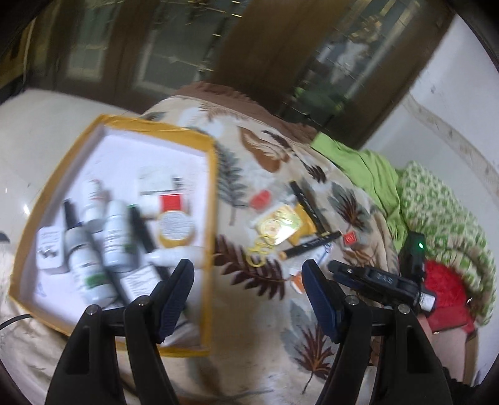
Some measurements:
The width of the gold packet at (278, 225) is 6 cm.
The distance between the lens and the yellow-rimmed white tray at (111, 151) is 25 cm.
